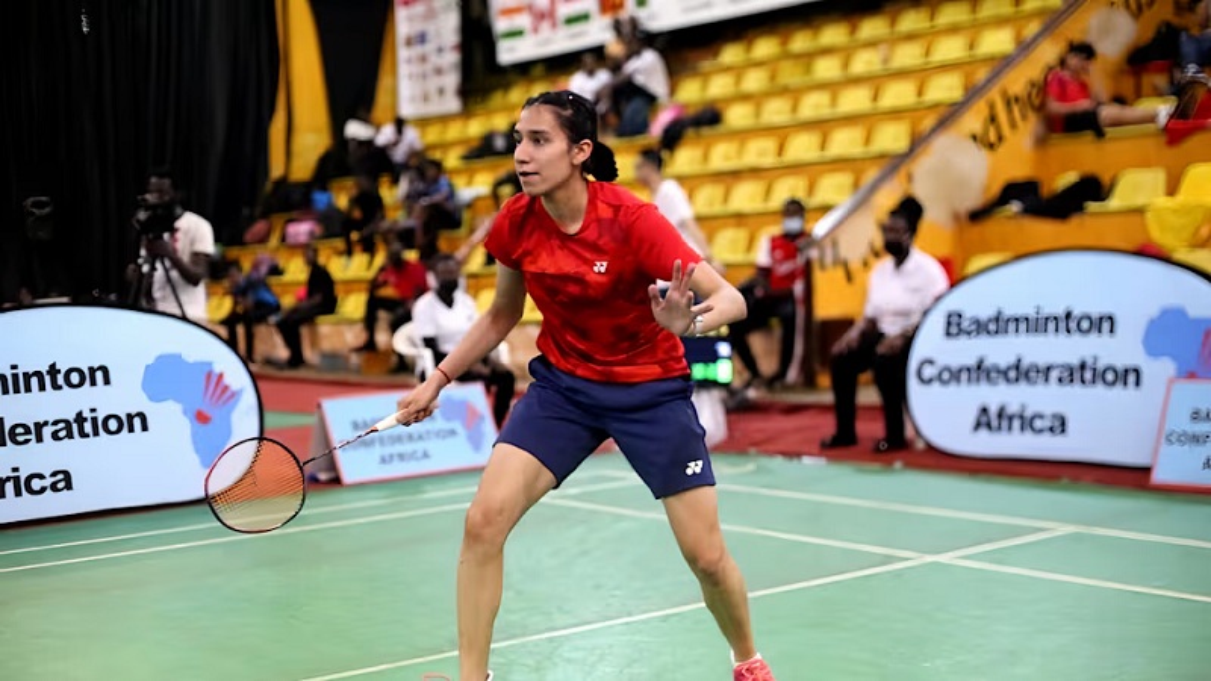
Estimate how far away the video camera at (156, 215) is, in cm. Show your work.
Edge pixels: (134, 215), (178, 215)
True size ≈ 28.3 cm
Apparent size = 178 - 134 = 44 px
Focal length ≈ 1520 px
Depth = focal length * true size / apparent size = 1520 * 28.3 / 44 = 977.6 cm
